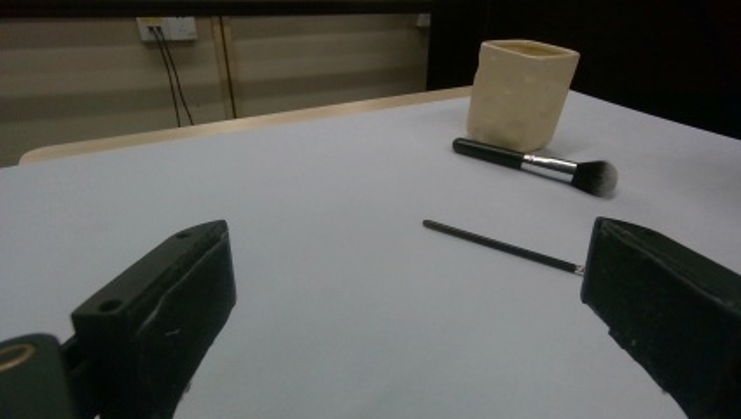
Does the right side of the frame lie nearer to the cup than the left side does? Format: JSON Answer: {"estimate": "yes"}
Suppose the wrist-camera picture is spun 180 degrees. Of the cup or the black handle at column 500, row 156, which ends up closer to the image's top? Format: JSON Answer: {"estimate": "the black handle"}
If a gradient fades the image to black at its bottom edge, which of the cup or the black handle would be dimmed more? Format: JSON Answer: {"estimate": "the black handle"}
